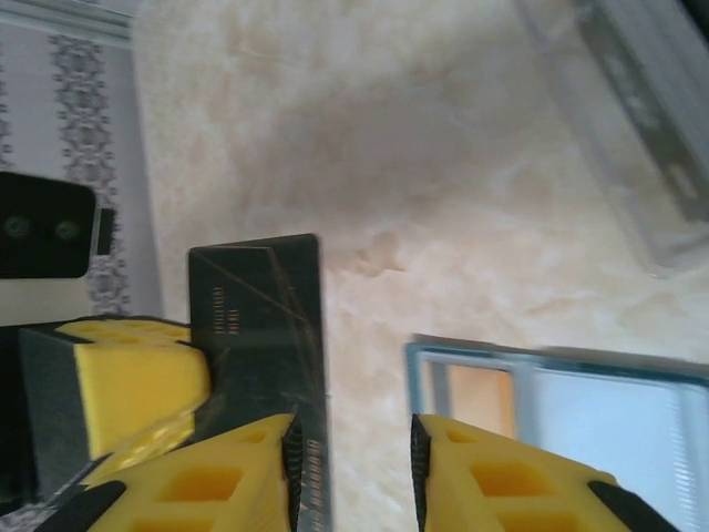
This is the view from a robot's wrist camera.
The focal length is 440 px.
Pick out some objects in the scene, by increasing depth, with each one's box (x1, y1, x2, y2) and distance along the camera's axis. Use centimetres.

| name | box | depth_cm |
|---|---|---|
| black box | [188, 235, 332, 532] | 13.0 |
| black box | [0, 326, 35, 516] | 14.8 |
| clear plastic tray | [407, 344, 709, 532] | 15.9 |
| clear plastic tray | [516, 0, 709, 276] | 16.0 |

